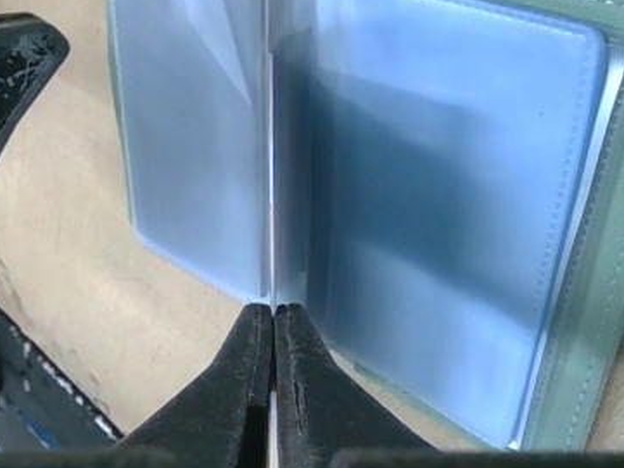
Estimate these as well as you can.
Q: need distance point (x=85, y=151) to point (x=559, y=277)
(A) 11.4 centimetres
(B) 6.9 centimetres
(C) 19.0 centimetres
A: C
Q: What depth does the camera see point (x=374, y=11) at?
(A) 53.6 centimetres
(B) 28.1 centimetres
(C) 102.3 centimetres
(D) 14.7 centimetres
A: D
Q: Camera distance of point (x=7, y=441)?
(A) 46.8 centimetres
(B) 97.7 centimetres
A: A
